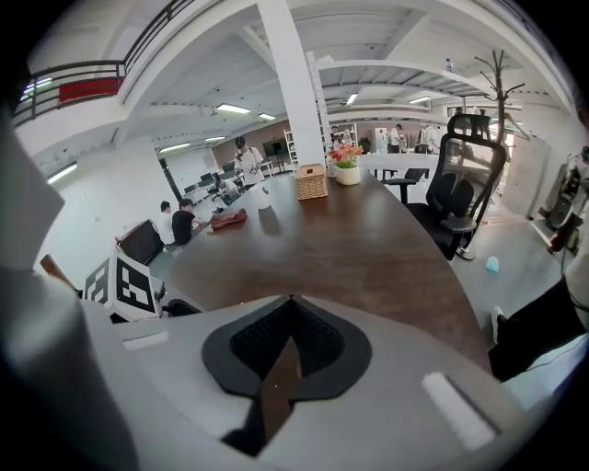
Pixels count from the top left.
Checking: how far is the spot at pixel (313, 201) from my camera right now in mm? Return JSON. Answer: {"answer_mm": 529}
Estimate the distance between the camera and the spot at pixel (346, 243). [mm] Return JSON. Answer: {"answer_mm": 312}
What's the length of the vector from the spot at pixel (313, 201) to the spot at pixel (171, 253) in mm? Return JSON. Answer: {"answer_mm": 2731}
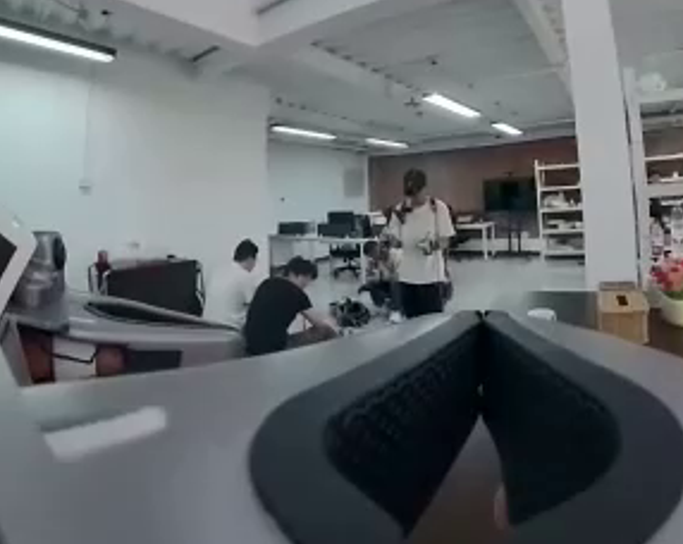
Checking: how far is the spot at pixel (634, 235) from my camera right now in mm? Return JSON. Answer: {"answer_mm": 1072}
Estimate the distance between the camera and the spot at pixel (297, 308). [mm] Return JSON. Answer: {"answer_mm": 2720}
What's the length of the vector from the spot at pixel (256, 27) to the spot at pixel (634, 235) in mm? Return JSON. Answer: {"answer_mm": 2743}
